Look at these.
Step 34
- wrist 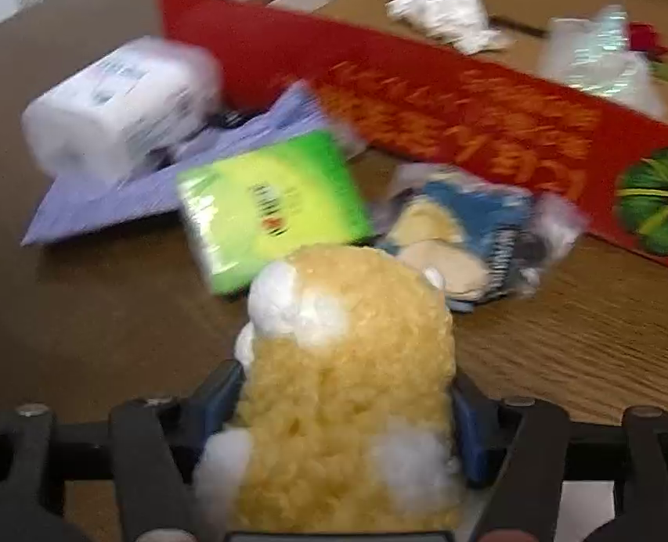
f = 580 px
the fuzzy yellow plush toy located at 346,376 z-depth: 10 cm
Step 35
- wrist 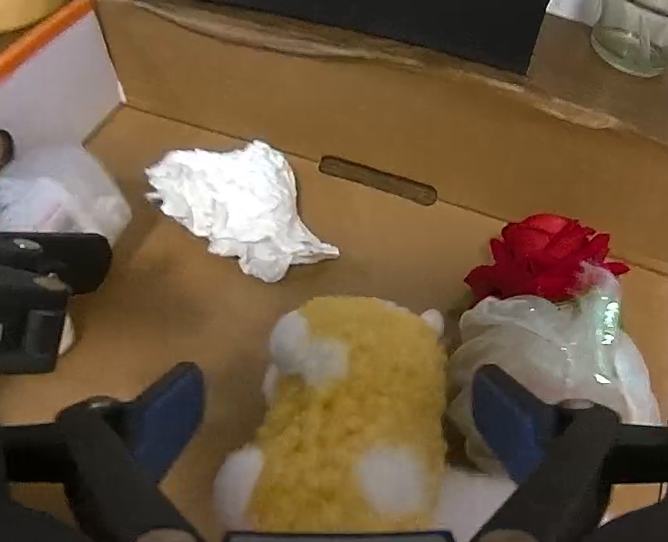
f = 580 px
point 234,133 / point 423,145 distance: 10 cm
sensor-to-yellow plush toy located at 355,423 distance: 15 cm
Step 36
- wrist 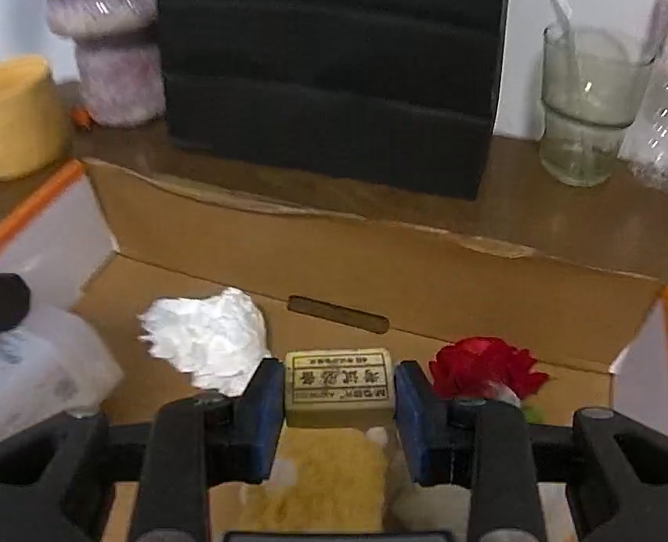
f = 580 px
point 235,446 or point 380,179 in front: point 235,446
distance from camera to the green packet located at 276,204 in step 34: 22 cm
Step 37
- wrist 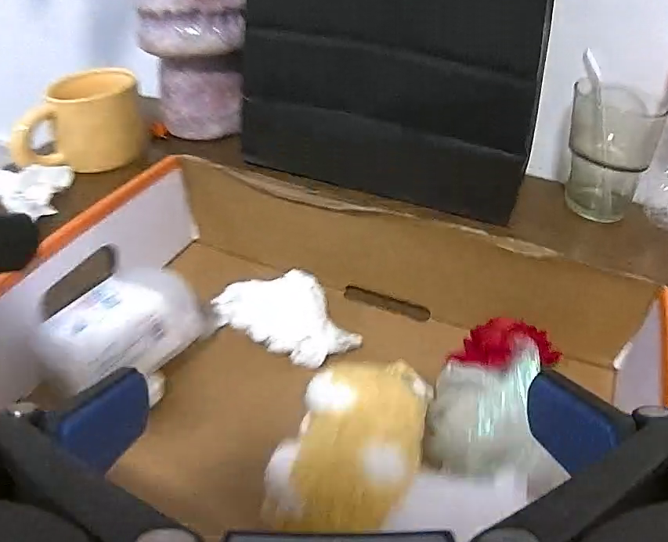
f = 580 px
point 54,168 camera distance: 49 cm
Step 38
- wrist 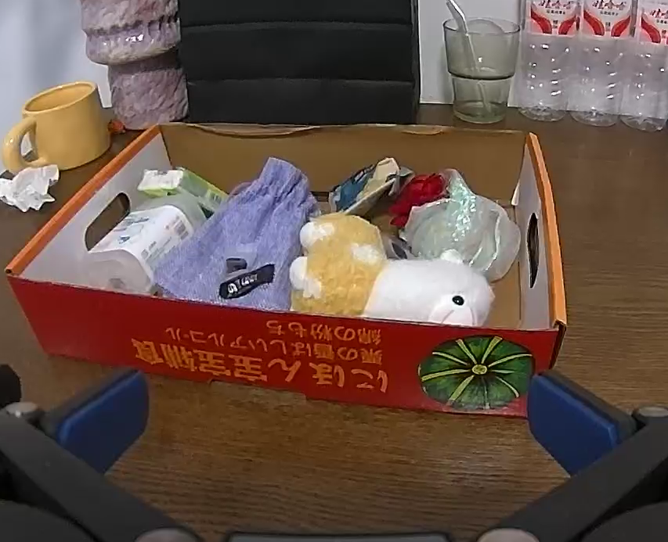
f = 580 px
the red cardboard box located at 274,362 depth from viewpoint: 32 cm
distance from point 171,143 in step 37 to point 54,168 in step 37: 13 cm
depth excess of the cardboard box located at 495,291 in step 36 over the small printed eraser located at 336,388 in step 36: 13 cm
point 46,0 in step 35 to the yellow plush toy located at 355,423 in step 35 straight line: 41 cm
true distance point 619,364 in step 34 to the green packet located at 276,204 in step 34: 15 cm
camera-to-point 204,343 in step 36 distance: 28 cm
